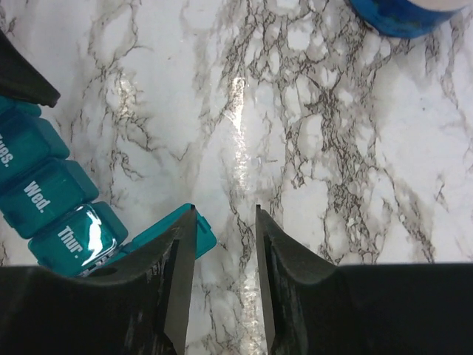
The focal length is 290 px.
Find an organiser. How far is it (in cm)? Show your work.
Position in the image: (44, 196)
Edges: (31, 174), (59, 216)
Size in the image = sqrt((59 - 31)^2 + (216 - 174)^2) = 50 px
True size: about 2.5 cm
Distance from the camera = focal length * true size / size in the image = 290 * 2.5 / 50 = 14.5 cm
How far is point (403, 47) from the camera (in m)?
0.268
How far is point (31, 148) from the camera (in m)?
0.144
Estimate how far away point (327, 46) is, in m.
0.265
